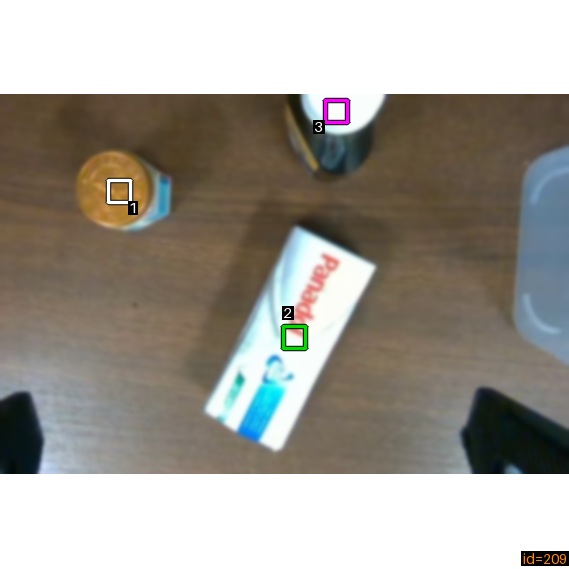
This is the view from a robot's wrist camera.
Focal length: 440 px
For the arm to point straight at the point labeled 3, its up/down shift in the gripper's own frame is 49 millimetres up.
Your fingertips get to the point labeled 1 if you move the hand 71 millimetres left, 3 millimetres up and 148 millimetres forward.
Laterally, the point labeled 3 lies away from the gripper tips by 30 millimetres right.
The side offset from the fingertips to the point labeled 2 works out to 21 millimetres right.
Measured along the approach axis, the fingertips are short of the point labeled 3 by 102 millimetres.
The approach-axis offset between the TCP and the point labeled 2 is 132 millimetres.
